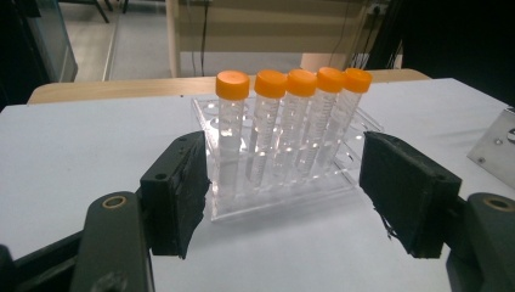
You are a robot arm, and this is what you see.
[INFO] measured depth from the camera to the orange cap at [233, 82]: 6.2 inches
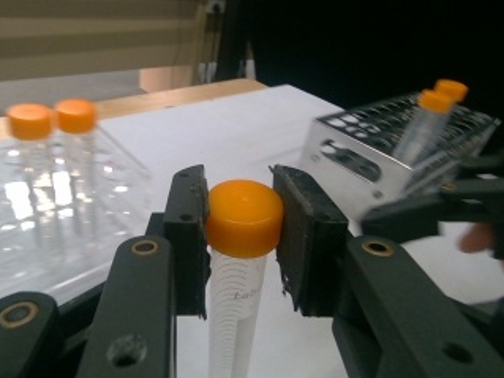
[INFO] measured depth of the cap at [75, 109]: 7.0 inches
